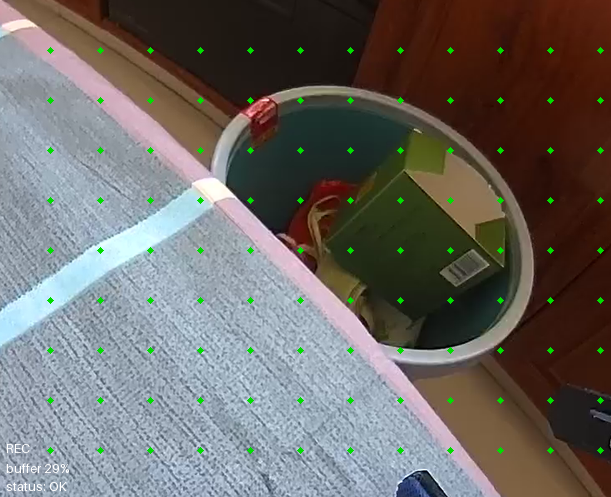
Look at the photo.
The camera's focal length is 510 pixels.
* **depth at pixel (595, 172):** 19 inches.
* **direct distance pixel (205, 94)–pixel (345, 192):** 20 inches.
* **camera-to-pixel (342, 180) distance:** 18 inches.
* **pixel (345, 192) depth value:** 18 inches.
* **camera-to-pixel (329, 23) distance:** 24 inches.
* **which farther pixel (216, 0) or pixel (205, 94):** Pixel (205, 94).
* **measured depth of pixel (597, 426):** 5 inches.
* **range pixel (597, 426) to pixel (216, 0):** 30 inches.
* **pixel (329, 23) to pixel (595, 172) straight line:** 14 inches.
